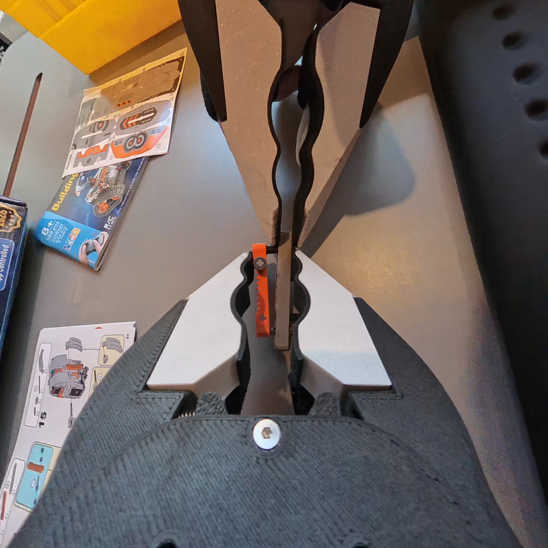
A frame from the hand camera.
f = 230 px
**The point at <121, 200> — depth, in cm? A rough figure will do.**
Roughly 23 cm.

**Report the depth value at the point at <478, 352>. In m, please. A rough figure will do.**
The point at <478, 352> sits about 0.11 m away.

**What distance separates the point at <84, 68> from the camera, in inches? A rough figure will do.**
I'd say 12 in.

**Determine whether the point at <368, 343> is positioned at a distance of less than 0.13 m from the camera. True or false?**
true

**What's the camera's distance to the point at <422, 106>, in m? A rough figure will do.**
I'd estimate 0.15 m.

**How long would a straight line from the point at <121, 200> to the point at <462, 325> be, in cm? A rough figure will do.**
Around 29 cm.

